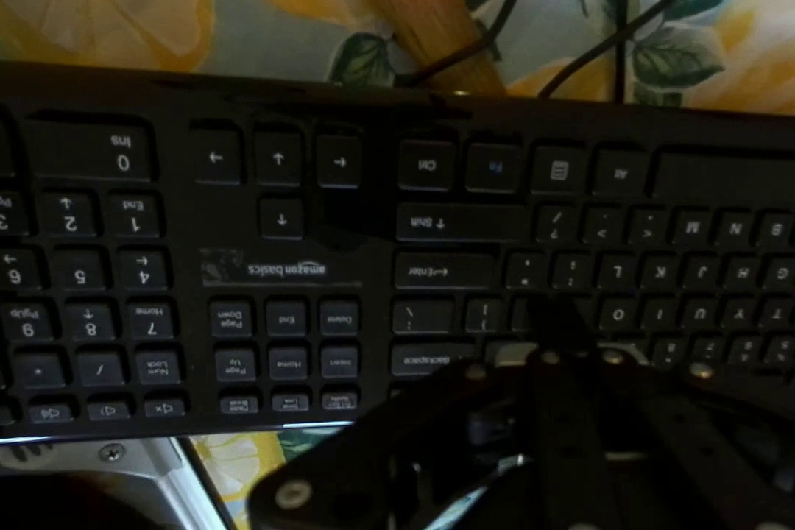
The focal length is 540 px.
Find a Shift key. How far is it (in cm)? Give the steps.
Location: (461, 223)
Edges: (398, 222), (527, 224)
Size in the image = √((527 − 398)² + (224 − 222)²) = 129 px
True size ≈ 4.8 cm
Distance = focal length × true size / size in the image = 540 × 4.8 / 129 = 20.1 cm
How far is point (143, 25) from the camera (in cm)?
18.3
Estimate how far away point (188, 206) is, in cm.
18.0
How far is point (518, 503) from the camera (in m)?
0.085
